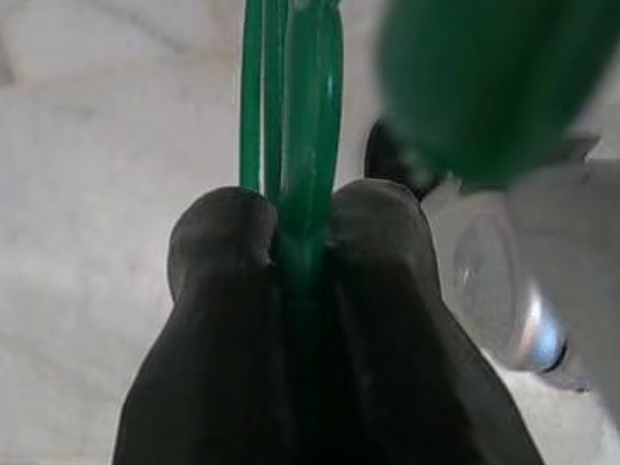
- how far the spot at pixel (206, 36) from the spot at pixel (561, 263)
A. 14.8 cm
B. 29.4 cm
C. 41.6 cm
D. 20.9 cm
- C
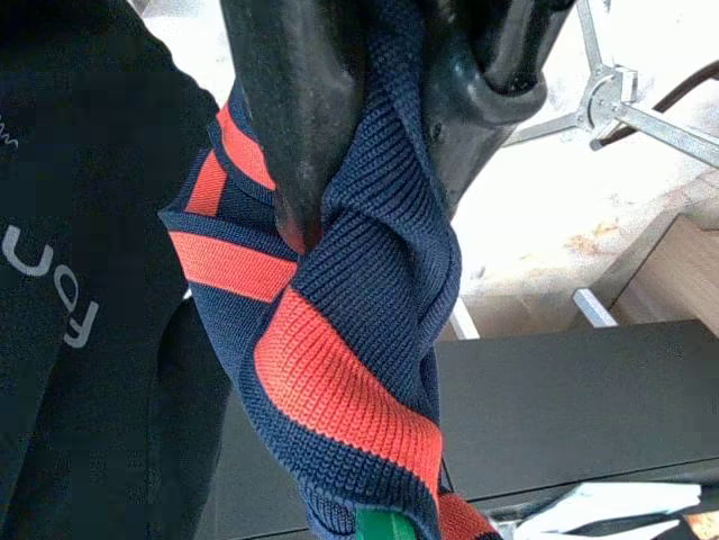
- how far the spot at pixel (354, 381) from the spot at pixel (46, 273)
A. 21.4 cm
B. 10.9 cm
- A
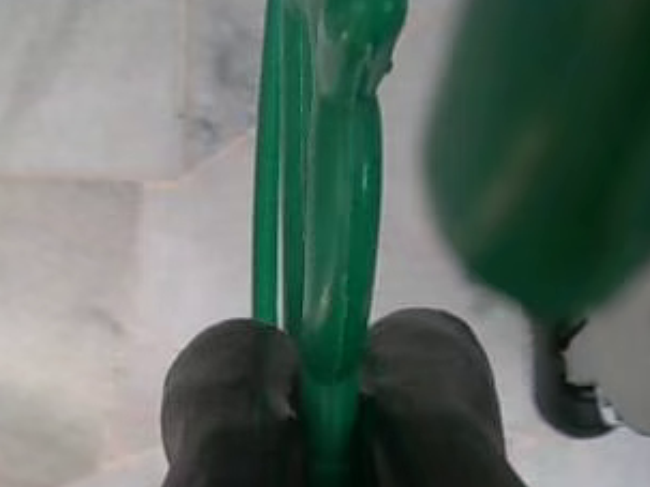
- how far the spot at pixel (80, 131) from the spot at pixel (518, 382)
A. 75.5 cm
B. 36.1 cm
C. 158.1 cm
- B
